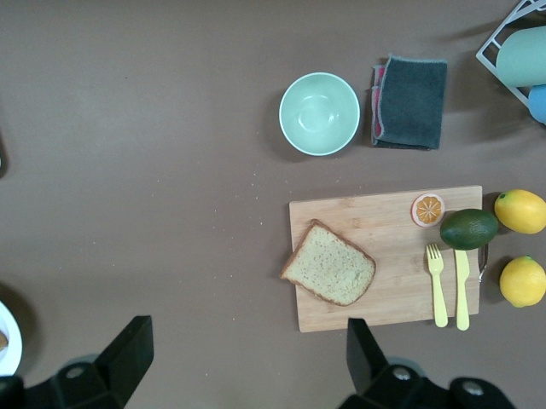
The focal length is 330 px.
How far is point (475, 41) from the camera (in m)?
0.53
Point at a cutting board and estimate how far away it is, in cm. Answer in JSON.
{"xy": [376, 221], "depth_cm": 56.1}
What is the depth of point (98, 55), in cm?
51.5
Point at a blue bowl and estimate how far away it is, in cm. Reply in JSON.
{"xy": [319, 112], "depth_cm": 52.4}
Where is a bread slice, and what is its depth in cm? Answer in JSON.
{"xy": [328, 264], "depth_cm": 55.2}
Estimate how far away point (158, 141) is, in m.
0.54
